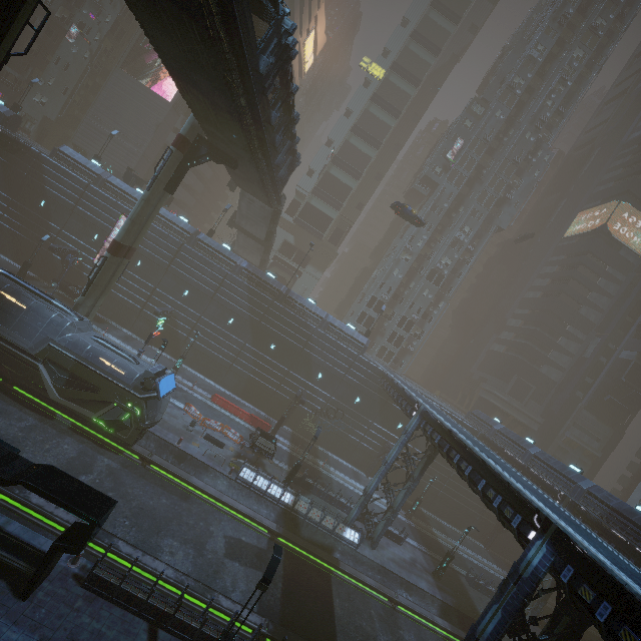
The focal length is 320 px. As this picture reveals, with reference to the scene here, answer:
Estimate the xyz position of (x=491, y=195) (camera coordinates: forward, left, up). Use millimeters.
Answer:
(52156, -27790, 20292)

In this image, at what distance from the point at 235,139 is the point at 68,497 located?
20.3m

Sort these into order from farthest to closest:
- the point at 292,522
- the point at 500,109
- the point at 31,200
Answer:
the point at 500,109 → the point at 31,200 → the point at 292,522

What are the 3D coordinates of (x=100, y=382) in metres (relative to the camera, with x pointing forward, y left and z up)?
(19.86, 13.62, -3.82)

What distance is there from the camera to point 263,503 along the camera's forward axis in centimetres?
2367

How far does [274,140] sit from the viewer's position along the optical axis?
21547 millimetres

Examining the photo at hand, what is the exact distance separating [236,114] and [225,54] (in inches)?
157

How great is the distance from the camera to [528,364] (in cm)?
5506

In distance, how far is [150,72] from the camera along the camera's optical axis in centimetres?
5819

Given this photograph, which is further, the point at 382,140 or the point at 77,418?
the point at 382,140

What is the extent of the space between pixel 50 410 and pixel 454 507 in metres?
43.2

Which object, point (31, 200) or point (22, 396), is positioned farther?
point (31, 200)

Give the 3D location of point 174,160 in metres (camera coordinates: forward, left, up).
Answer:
(23.33, 10.61, 11.63)

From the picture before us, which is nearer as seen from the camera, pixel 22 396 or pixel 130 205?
pixel 22 396

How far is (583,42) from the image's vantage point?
5109 centimetres

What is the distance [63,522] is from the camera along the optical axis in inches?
570

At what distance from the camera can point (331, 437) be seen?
3897 cm

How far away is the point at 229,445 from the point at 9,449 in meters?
17.2

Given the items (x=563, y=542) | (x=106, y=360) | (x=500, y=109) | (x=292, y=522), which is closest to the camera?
(x=563, y=542)

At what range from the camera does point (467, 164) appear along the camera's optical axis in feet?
169

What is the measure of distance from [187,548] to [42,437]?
35.1 feet

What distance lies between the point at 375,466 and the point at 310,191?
42242 millimetres

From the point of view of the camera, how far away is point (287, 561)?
829 inches
